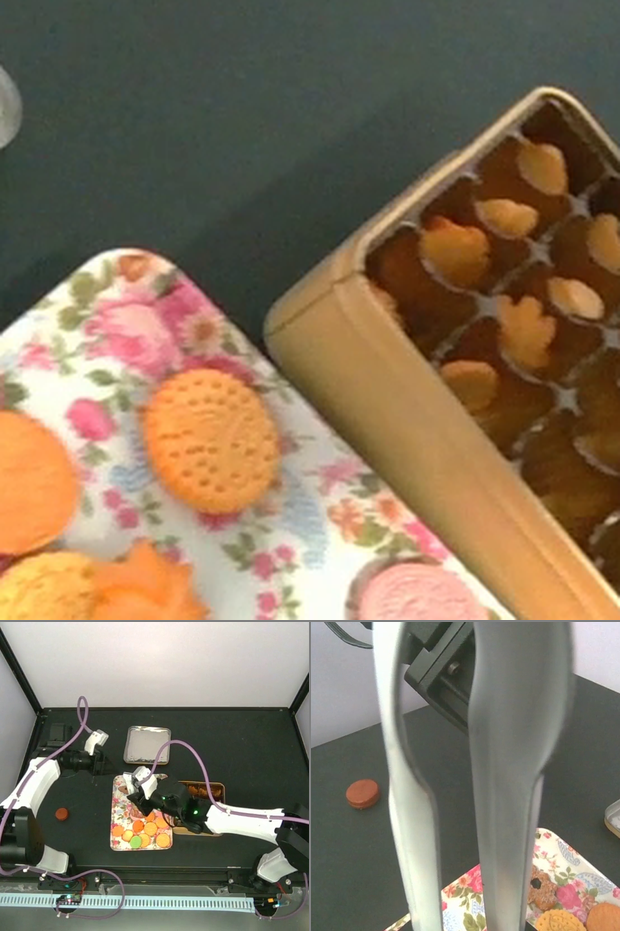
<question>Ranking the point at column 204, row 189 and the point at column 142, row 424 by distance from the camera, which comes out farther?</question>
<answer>My answer is the point at column 204, row 189.</answer>
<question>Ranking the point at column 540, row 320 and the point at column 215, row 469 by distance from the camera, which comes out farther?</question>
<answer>My answer is the point at column 540, row 320.</answer>
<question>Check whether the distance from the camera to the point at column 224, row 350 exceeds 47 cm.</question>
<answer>No.</answer>
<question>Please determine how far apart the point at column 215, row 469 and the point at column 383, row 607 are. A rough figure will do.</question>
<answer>Approximately 7 cm.</answer>
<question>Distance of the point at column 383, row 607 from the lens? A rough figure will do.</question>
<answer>Roughly 32 cm.</answer>
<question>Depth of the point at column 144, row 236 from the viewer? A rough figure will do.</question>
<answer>It's roughly 35 cm from the lens.</answer>
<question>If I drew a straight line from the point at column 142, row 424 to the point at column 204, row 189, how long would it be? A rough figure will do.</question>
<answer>Estimated: 10 cm.</answer>
